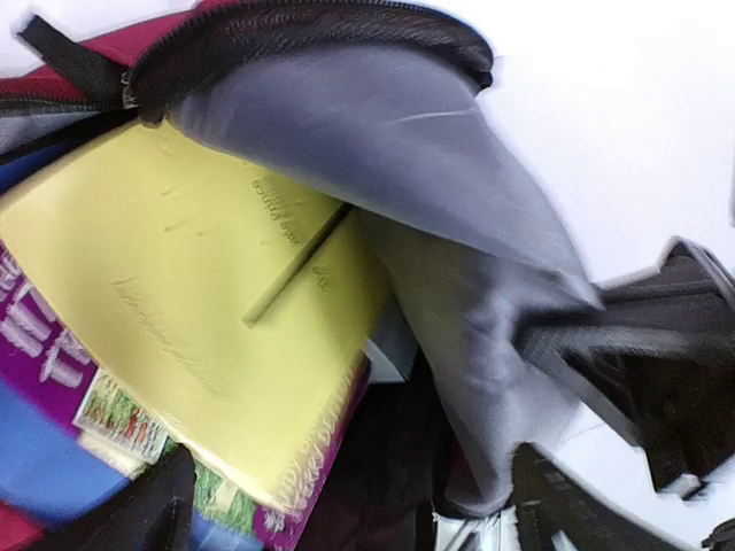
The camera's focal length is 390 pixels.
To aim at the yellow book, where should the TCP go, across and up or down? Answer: left: 3.0 in, up: 1.7 in
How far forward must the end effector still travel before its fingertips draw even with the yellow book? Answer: 2.2 in
